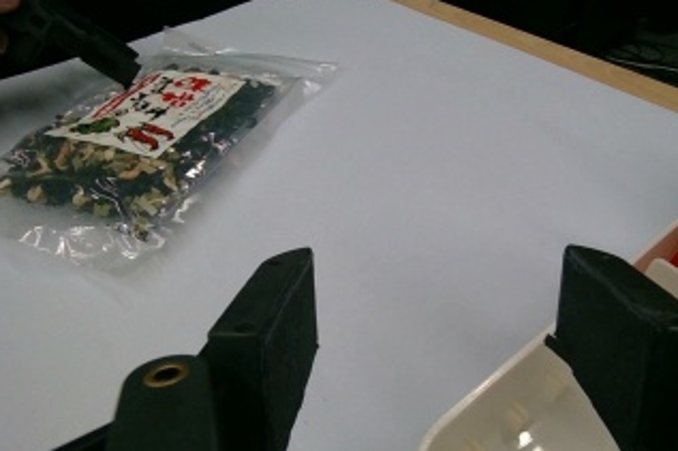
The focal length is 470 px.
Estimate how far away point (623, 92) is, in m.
0.40
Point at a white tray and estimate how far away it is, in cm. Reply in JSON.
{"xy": [518, 447], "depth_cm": 19.8}
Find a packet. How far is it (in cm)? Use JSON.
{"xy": [93, 187], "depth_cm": 30.3}
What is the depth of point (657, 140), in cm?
34.9
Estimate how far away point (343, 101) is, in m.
0.40
